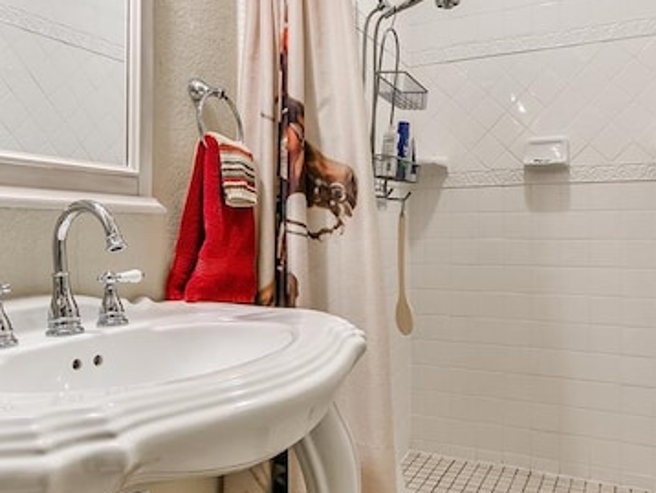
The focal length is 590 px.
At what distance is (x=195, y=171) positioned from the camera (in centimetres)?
123

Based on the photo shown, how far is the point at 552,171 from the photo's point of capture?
2.28 m

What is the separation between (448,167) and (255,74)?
128 centimetres

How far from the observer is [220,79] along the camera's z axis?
1.37 metres

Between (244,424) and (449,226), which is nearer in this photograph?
(244,424)

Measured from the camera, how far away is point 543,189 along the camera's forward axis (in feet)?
7.53

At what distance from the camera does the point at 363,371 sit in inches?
52.0

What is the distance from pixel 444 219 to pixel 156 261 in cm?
152

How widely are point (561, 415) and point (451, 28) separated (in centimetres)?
160

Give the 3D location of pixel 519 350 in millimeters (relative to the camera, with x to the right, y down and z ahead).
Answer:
(761, 409, 2376)

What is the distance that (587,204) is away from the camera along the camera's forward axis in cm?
223

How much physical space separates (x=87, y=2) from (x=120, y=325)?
59 centimetres

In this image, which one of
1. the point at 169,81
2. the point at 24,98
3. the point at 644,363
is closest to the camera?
the point at 24,98

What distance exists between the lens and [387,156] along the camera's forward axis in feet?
6.84

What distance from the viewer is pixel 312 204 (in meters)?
1.34

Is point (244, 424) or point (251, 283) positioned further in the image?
point (251, 283)

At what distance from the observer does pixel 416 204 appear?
252cm

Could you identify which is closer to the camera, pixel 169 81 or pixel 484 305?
pixel 169 81

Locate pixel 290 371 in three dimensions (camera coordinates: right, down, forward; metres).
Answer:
(-0.04, 0.13, 0.66)

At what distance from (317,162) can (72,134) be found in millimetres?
518

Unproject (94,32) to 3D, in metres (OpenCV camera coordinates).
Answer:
(-0.43, -0.40, 1.08)

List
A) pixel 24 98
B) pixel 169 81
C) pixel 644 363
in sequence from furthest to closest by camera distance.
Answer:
pixel 644 363
pixel 169 81
pixel 24 98

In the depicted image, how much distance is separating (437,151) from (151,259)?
5.22 feet
